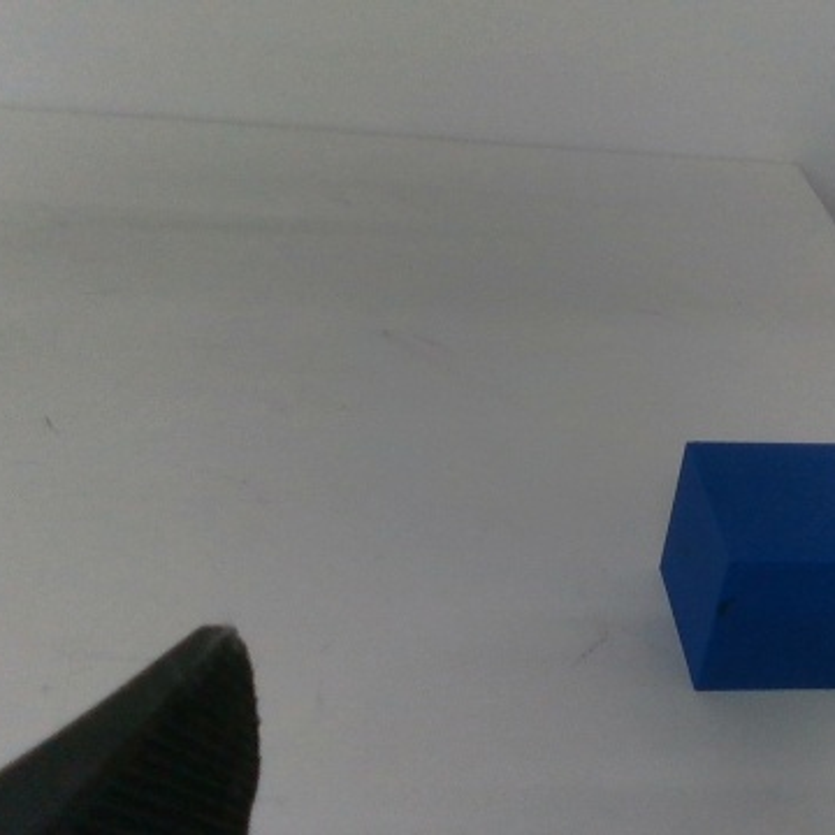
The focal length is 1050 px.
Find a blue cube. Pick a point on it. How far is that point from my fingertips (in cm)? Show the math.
Where the fingertips would meet: pixel (583, 694), depth ≈ 11.9 cm
Blue cube: pixel (789, 560), depth ≈ 27.2 cm
Forward = object depth − fingertip depth = 27.2 − 11.9 = 15.3 cm
Right of the fingertips ≈ 6.2 cm
Down from the fingertips ≈ 0.6 cm
Straight-line distance = √(forward² + right² + down²) = √(15.3² + 6.2² + 0.6²) = 16.5 cm
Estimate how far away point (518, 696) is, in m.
0.296
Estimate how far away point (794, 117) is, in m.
0.623
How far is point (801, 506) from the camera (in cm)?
28.8
